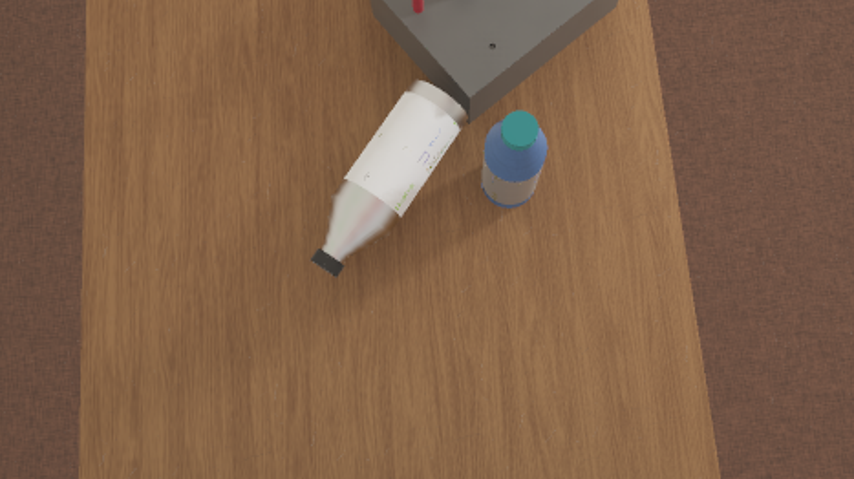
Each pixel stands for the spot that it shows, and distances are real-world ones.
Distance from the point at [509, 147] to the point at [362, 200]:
16.2 cm
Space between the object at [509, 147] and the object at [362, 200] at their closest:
3.7 cm
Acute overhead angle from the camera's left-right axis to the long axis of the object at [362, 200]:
57°
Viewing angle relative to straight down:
11°
